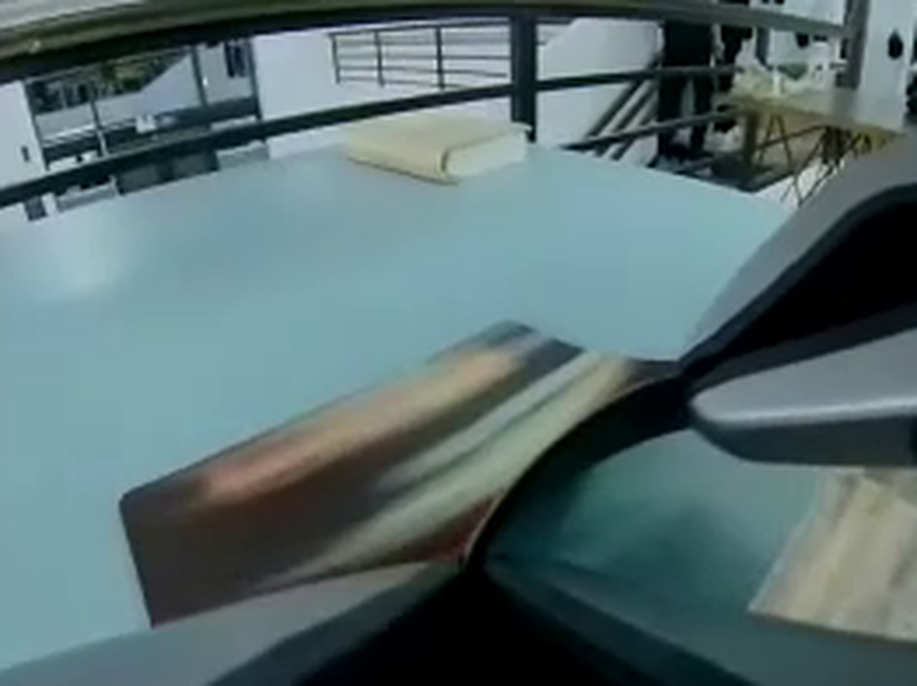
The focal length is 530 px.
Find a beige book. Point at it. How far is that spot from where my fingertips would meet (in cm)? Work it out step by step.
Where the fingertips would meet: pixel (496, 540), depth ≈ 11.0 cm
Beige book: pixel (446, 148), depth ≈ 58.9 cm
Ahead = object depth - fingertip depth = 58.9 - 11.0 = 47.9 cm
Right of the fingertips ≈ -2.4 cm
Down from the fingertips ≈ -22.2 cm
Total distance = √(ahead² + right² + down²) = √(47.9² + (-2.4)² + (-22.2)²) = 52.8 cm
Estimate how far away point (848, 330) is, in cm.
10.7
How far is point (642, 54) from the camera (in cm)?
366.7
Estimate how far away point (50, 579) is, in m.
0.161
